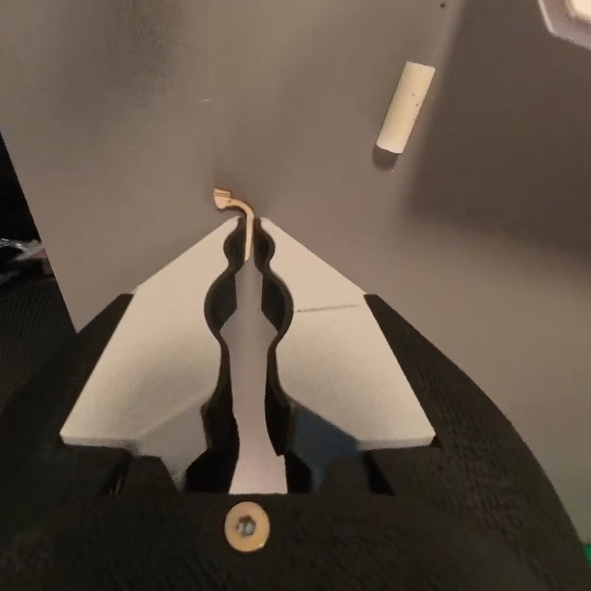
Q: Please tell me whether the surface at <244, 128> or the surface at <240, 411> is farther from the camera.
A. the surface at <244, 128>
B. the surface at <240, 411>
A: B
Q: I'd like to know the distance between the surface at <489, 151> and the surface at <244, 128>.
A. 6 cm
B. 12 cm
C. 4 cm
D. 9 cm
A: D
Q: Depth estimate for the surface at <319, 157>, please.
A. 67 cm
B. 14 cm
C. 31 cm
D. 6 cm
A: B
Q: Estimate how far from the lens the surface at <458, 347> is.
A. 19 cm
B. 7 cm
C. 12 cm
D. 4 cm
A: A
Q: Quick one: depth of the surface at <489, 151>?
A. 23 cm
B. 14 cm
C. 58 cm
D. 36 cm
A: B
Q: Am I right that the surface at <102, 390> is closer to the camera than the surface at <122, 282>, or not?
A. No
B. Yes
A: B
